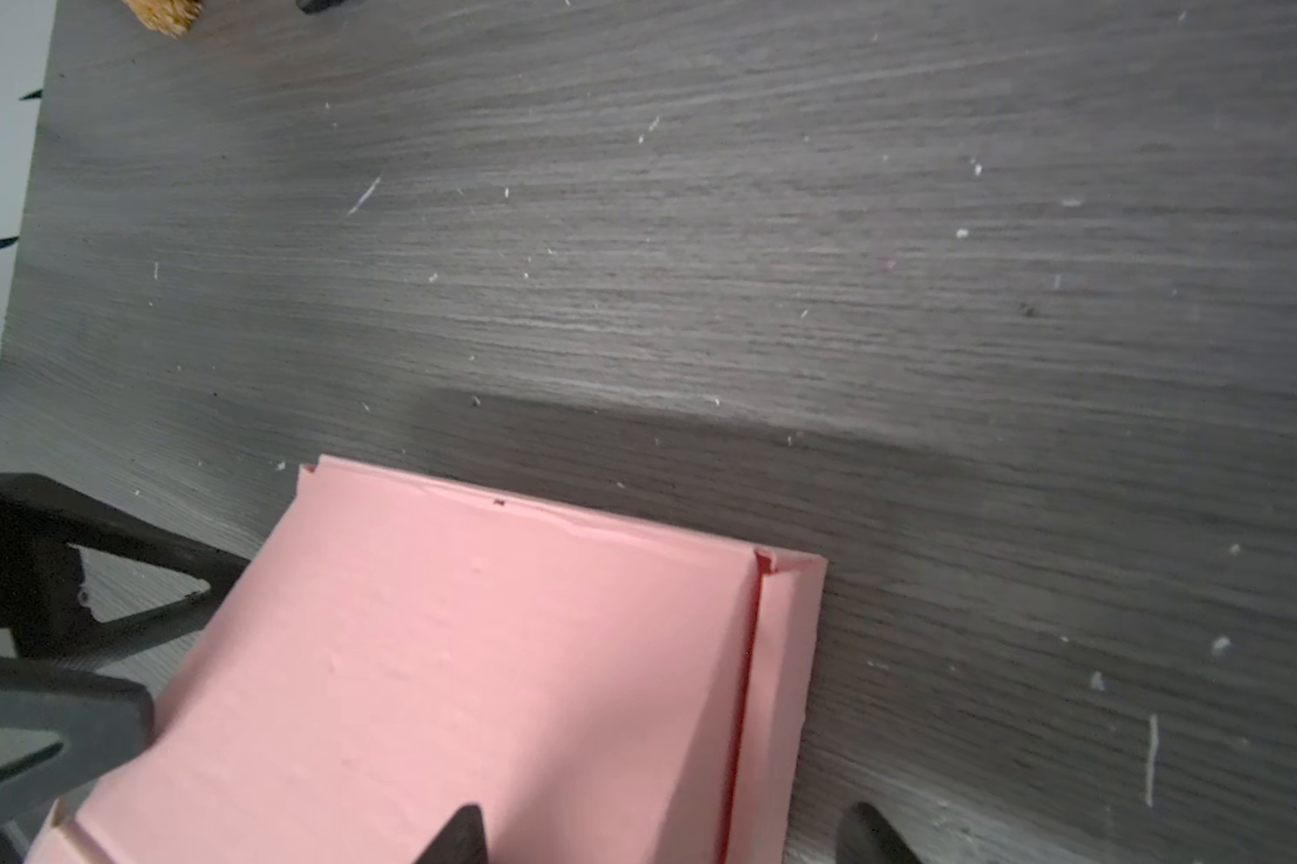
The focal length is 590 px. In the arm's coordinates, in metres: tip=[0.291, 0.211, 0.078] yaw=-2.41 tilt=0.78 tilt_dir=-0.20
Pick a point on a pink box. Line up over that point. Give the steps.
Pink box: at (456, 644)
Spot straight below the gripper: (659, 834)
Gap right in the image ~ -0.052 m
Gap up in the image ~ 0.026 m
Image right, in the arm's axes = (cos(yaw), sin(yaw)) = (cos(-2.41), sin(-2.41)) = (-0.744, -0.668)
Image up, in the arm's axes = (-sin(yaw), cos(yaw)) = (0.668, -0.744)
Move = gap right * image right + gap up * image up = -0.052 * (-0.744, -0.668) + 0.026 * (0.668, -0.744) = (0.056, 0.015) m
New position = tip + move = (0.291, 0.211) + (0.056, 0.015) = (0.347, 0.226) m
Distance to move = sqrt(0.056**2 + 0.015**2) = 0.058 m
Lined up already (within 0.02 m)? 0.058 >= 0.02, so no
